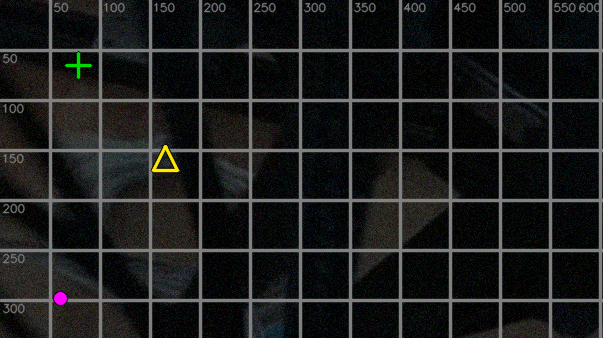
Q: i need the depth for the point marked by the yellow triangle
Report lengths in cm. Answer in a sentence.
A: The estimated depth of the point marked by the yellow triangle from the camera is 47.3 cm.
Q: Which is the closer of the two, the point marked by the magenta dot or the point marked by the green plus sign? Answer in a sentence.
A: Between the point marked by the magenta dot and the point marked by the green plus sign, the one closer to the camera is the point marked by the magenta dot.
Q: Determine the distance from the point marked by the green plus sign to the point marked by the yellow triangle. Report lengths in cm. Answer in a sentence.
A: The 3D distance between the point marked by the green plus sign and the point marked by the yellow triangle comes to 14.0 cm.
